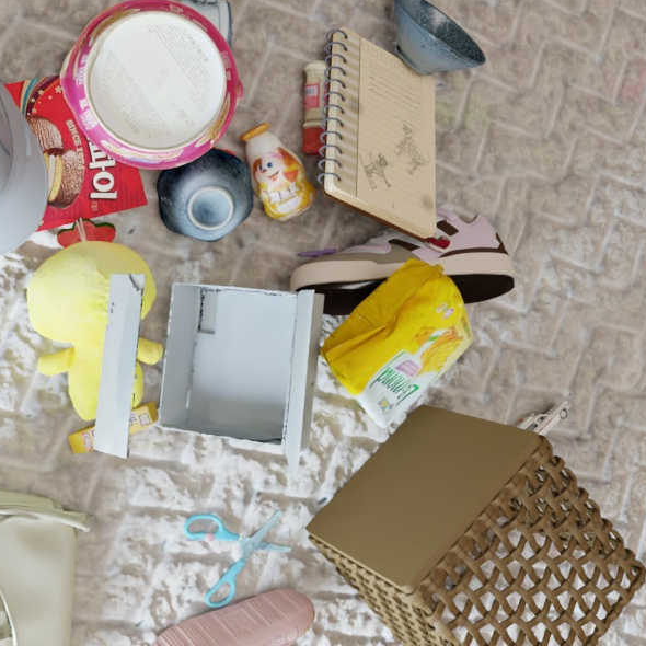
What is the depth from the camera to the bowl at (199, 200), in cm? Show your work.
Edge pixels: (157, 194), (254, 194)
True size across the line of sight ≈ 10.5 cm
Size in the image = 254 − 157 = 97 px
Focal length ≈ 1000 px
Depth = focal length × true size / size in the image = 1000 × 10.5 / 97 = 108.2 cm
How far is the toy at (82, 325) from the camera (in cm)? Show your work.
Edge pixels: (91, 240), (91, 421)
True size across the line of sight ≈ 18.8 cm
Size in the image = 421 − 240 = 181 px
Depth = focal length × true size / size in the image = 1000 × 18.8 / 181 = 103.9 cm
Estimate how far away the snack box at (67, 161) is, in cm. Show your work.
Edge pixels: (58, 76), (90, 218)
True size across the line of sight ≈ 15.4 cm
Size in the image = √((90 − 58)² + (218 − 76)²) = 146 px
Depth = focal length × true size / size in the image = 1000 × 15.4 / 146 = 105.5 cm
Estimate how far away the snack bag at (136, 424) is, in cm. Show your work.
Edge pixels: (70, 447), (157, 411)
True size across the line of sight ≈ 10.1 cm
Size in the image = √((157 − 70)² + (447 − 411)²) = 94 px
Depth = focal length × true size / size in the image = 1000 × 10.1 / 94 = 107.4 cm
